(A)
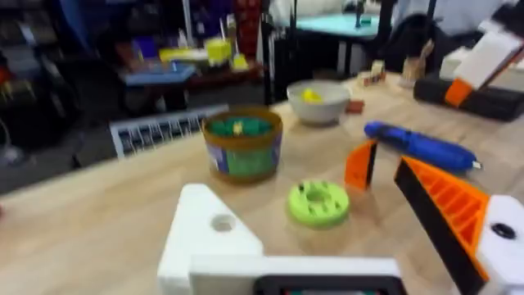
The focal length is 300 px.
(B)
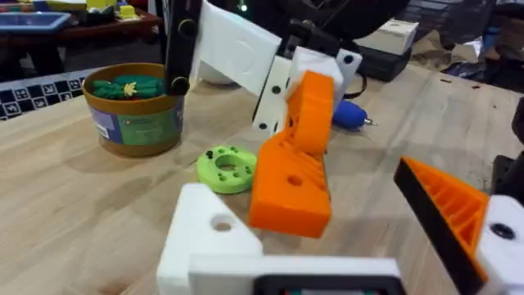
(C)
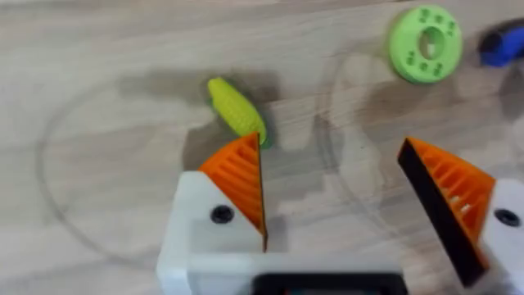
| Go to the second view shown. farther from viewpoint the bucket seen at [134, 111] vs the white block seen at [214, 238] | the bucket |
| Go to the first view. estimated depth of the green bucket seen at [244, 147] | 46.2 cm |
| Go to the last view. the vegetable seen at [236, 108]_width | 3.4 cm |
